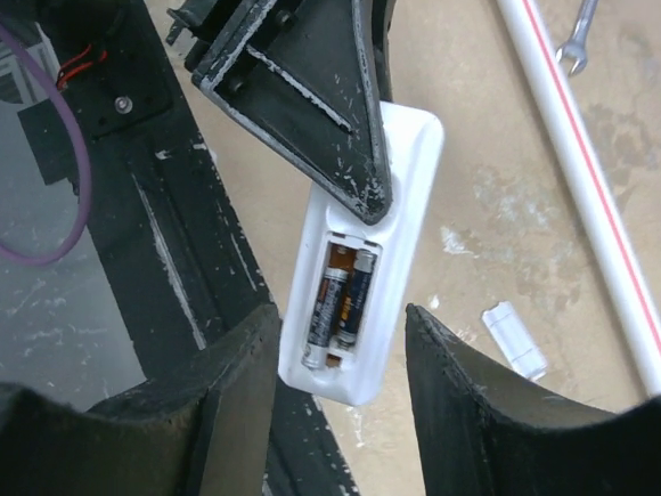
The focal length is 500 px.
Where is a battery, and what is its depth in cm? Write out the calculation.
Location: (351, 312)
Endpoints: (343, 347), (367, 250)
Span in pixels = √((367 − 343)² + (347 − 250)²) = 100 px
Physical span ≈ 4.3 cm
Distance = focal length × physical span ÷ span in pixels = 500 × 4.3 ÷ 100 = 21.5 cm
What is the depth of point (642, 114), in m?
0.39
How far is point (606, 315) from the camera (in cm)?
36.8
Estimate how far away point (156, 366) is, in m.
0.37
